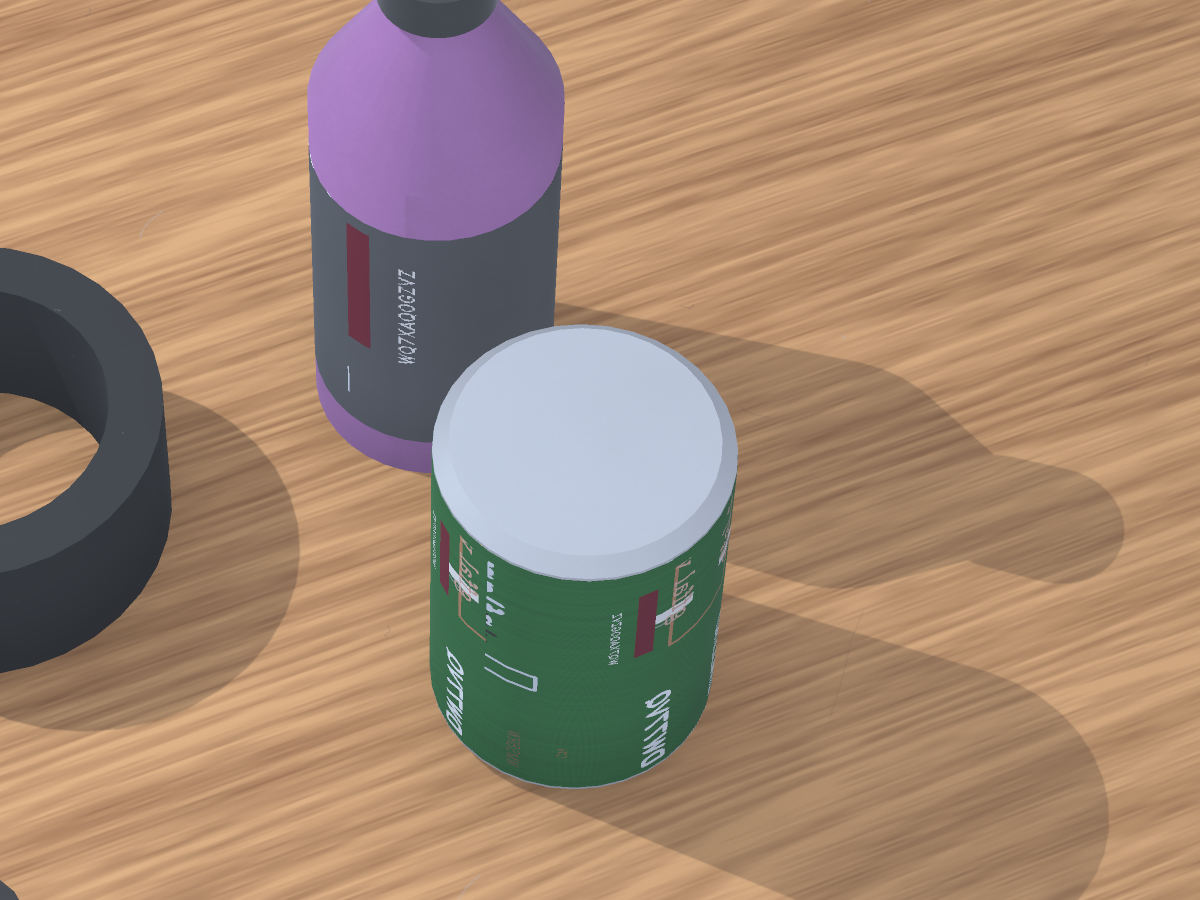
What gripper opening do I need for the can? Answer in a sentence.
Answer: The can measures 7.2 cm across.
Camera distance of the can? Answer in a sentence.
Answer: The depth of the can is 97.6 cm.
